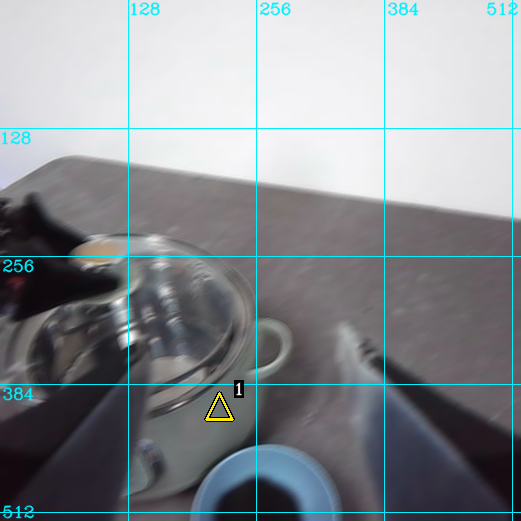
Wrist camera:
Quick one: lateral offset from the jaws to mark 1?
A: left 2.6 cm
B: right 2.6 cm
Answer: A: left 2.6 cm
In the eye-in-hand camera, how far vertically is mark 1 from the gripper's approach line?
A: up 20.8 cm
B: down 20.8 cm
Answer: B: down 20.8 cm
